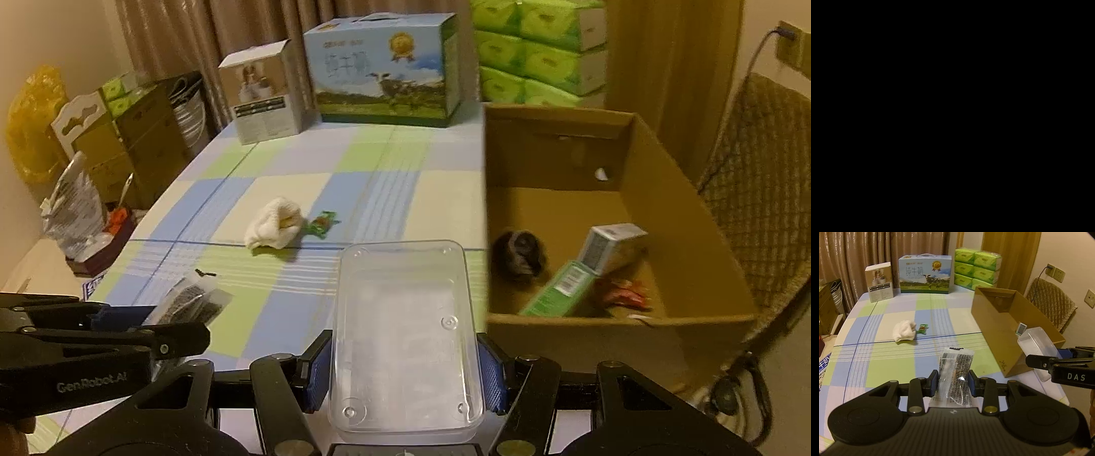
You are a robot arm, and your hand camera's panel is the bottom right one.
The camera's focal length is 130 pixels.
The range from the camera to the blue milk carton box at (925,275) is 597 mm.
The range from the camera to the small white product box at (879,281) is 515 mm.
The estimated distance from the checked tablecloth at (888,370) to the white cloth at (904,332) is 127 mm.
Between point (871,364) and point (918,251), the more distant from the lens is point (918,251).
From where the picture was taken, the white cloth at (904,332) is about 384 mm away.
